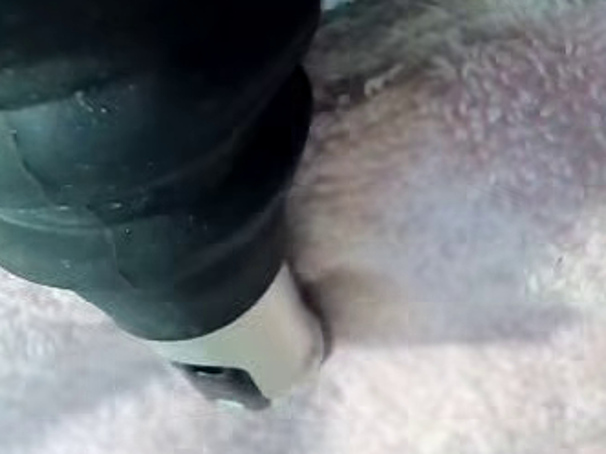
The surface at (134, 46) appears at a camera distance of 2.2 inches.
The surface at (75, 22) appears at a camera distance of 1.9 inches.
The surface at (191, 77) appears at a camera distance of 2.3 inches.
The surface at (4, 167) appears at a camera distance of 2.4 inches.
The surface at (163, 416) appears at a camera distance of 5.5 inches.
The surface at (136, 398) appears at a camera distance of 5.5 inches.
